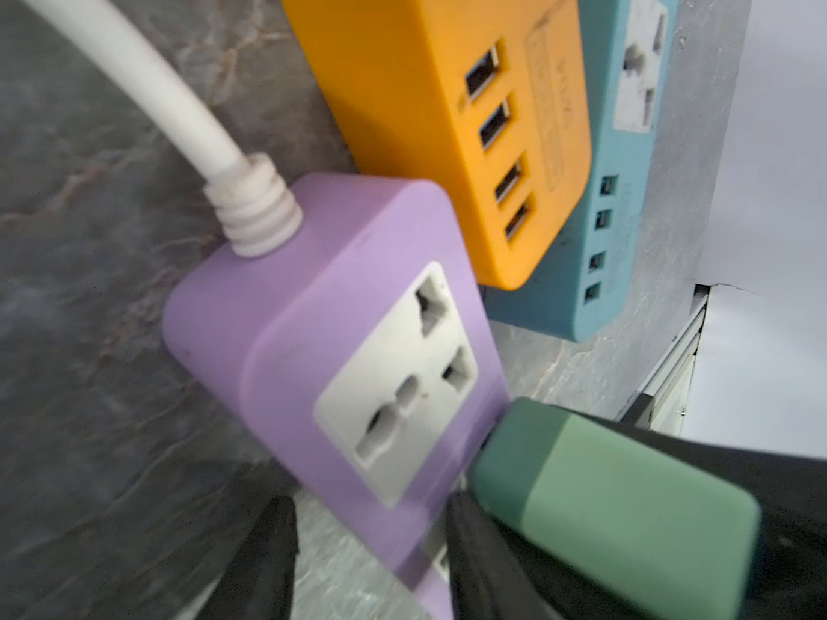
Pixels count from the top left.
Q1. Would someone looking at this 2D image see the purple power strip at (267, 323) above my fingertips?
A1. yes

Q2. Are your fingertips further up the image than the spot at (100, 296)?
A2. no

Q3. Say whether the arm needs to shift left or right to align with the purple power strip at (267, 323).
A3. left

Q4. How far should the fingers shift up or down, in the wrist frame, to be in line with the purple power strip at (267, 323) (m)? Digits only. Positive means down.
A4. -0.059

